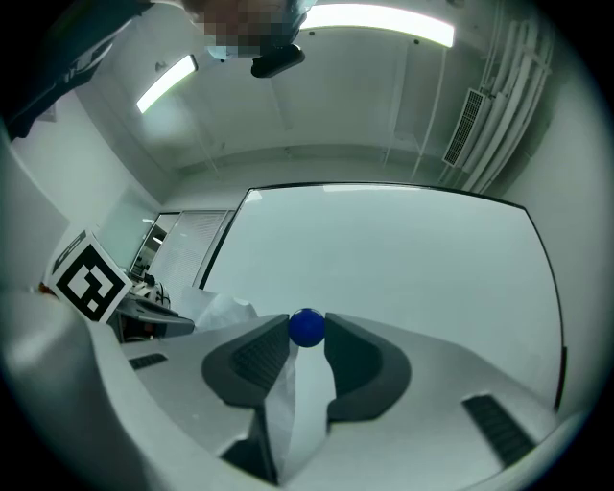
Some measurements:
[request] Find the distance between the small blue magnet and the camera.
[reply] roughly 105 mm
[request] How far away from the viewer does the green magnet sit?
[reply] no green magnet in this image
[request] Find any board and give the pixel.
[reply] (403, 259)
